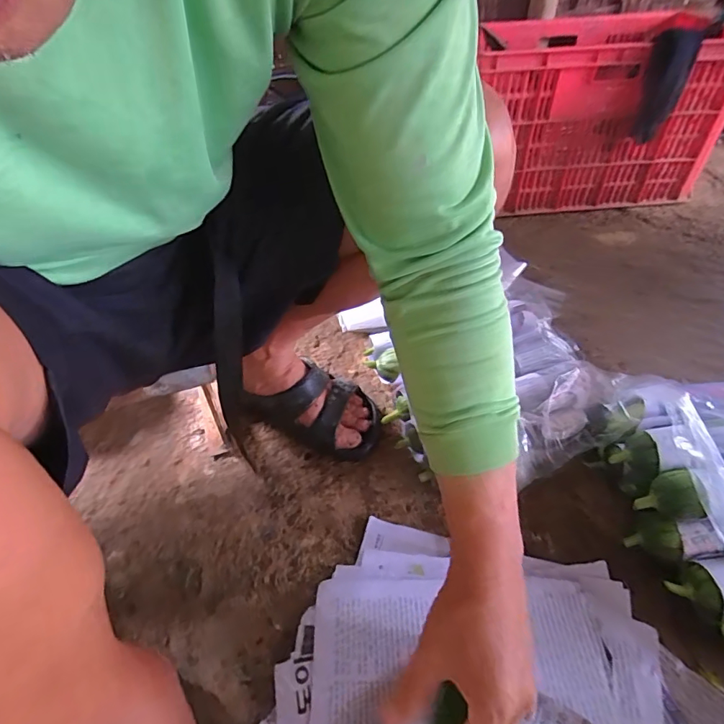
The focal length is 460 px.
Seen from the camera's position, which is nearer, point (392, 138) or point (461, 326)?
point (392, 138)

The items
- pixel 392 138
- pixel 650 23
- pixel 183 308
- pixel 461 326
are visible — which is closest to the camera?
pixel 392 138

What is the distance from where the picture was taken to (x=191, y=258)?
0.421 m

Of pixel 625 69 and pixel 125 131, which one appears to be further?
pixel 625 69

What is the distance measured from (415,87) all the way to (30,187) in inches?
7.58

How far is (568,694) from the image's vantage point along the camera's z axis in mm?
417

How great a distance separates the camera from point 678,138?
106.0cm

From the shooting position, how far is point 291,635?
47.5 cm

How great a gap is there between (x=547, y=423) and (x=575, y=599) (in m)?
0.192

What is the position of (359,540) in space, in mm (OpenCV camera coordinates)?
(-3, 210, 540)

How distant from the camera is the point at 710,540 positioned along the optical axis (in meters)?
0.465

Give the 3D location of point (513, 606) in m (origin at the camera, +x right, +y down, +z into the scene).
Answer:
(0.109, 0.175, 0.330)

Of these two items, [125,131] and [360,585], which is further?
[360,585]

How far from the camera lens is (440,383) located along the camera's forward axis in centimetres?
34.5

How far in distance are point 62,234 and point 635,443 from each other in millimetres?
586

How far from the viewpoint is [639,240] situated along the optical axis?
1.008 m

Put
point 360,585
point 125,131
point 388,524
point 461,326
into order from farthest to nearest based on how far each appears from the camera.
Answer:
point 388,524 → point 360,585 → point 461,326 → point 125,131

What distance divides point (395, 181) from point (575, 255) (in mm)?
897

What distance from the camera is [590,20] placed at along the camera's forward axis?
1.145 metres

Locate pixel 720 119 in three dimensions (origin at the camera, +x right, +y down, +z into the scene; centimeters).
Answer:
(79.2, -53.6, 101.7)

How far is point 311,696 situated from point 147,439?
40.5cm

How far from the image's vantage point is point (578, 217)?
1.119 metres

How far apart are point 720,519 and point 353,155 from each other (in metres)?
0.481
